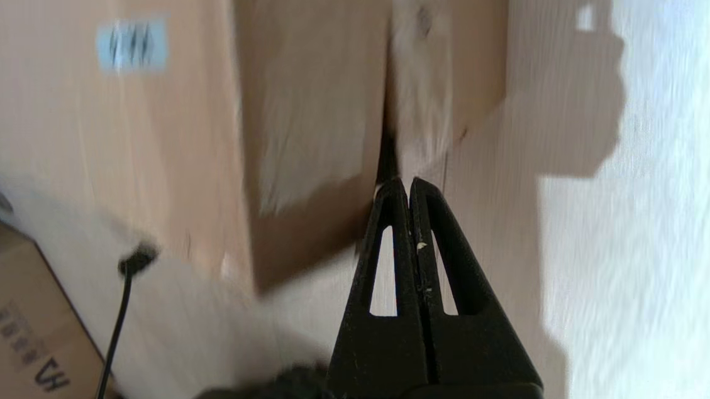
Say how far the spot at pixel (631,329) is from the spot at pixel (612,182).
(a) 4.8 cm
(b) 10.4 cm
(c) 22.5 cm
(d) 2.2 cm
(b) 10.4 cm
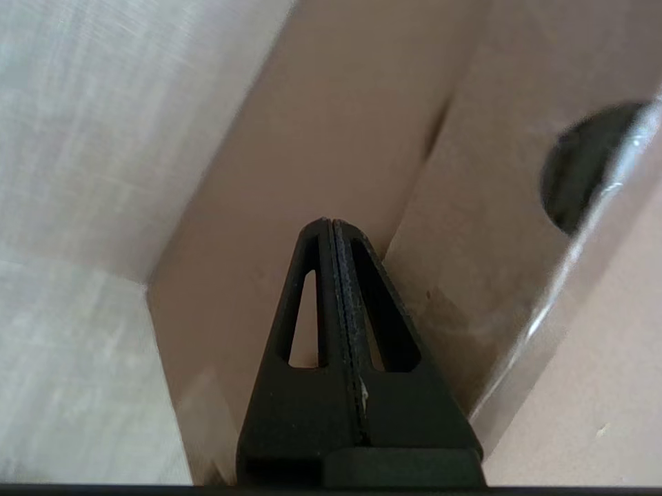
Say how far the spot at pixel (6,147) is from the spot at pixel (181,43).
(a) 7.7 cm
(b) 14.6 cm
(a) 7.7 cm
